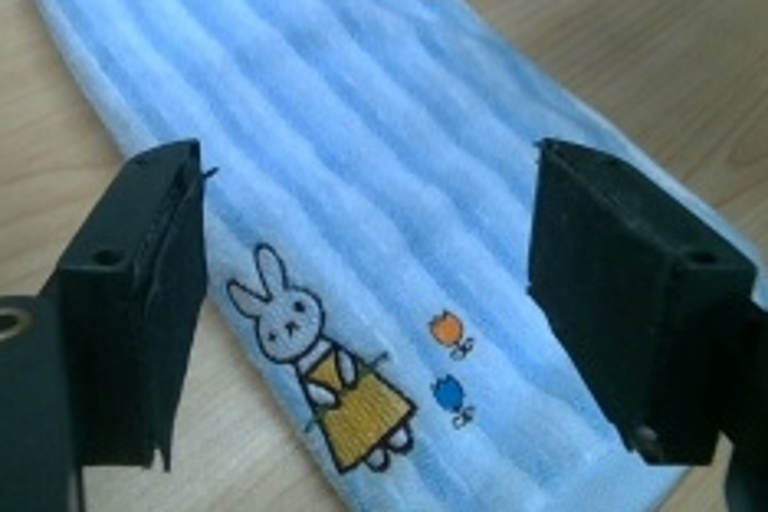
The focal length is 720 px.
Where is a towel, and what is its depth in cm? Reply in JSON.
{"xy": [264, 37], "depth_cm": 23.2}
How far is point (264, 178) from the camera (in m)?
0.199
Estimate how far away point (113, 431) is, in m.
0.074
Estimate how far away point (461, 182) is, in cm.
20.5
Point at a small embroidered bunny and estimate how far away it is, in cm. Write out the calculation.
Position in the image: (359, 408)
Edges: (235, 279), (390, 454)
Apparent span = √((390 − 235)² + (454 − 279)²) = 234 px
Actual span ≈ 5.6 cm
Distance = focal length × actual span ÷ apparent span = 720 × 5.6 ÷ 234 = 17.2 cm
